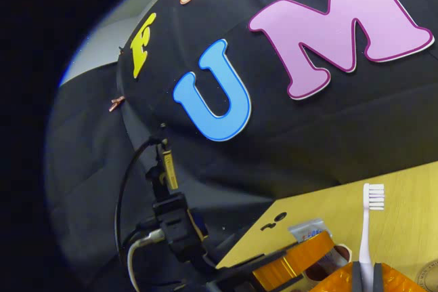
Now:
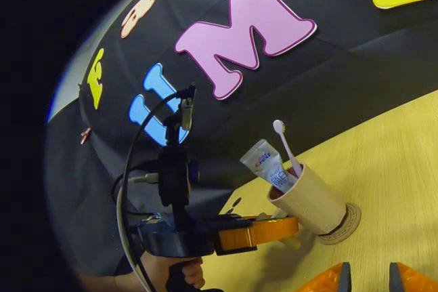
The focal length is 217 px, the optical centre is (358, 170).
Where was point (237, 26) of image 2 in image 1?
[337, 15]
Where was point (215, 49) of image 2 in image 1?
[302, 37]
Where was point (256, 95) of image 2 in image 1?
[342, 104]
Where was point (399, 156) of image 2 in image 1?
out of view
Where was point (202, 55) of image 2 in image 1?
[283, 40]
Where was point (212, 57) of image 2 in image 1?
[297, 45]
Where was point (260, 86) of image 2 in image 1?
[350, 94]
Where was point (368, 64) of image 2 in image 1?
out of view
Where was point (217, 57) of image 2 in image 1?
[303, 47]
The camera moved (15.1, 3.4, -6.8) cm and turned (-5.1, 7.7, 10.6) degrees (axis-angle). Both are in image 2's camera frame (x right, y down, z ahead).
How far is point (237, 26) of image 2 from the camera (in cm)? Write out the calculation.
Same point in image 1: (337, 15)
Lens distortion: too large to triangulate
Depth by eye ≈ 37.6 cm
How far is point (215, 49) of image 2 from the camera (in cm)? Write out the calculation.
Same point in image 1: (302, 37)
Lens distortion: too large to triangulate
Depth by eye ≈ 40.9 cm
